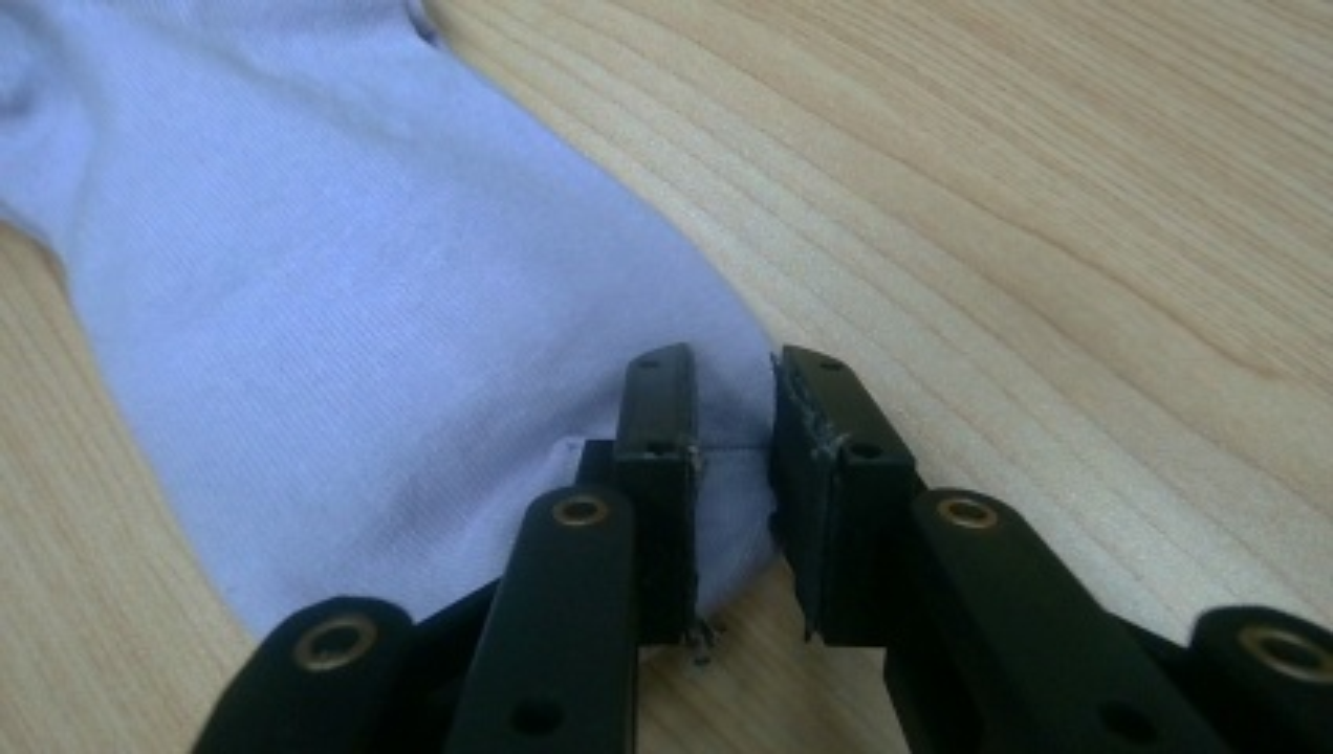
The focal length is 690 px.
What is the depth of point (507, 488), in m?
0.092
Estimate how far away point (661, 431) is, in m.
0.075
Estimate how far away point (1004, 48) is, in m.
0.139
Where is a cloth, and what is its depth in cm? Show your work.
Pixel: (375, 287)
Edge pixels: (80, 317), (749, 317)
Size in the image = 749 − 80 = 669 px
True size ≈ 10.2 cm
Distance from the camera = focal length × true size / size in the image = 690 × 10.2 / 669 = 10.5 cm
